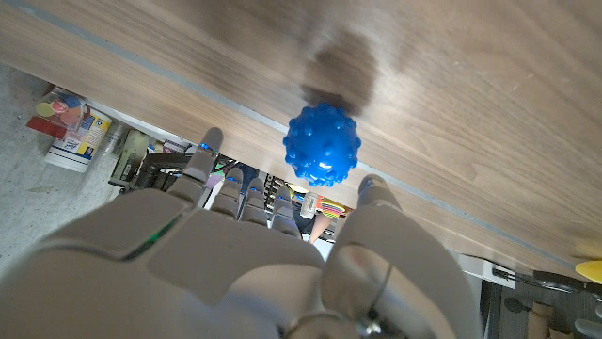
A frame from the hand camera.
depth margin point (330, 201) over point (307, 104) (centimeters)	47.3
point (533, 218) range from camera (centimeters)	24.1
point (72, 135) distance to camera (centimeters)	71.2
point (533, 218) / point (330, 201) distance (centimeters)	44.5
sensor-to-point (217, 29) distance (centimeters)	13.4
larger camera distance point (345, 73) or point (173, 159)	point (173, 159)
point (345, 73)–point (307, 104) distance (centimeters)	5.1
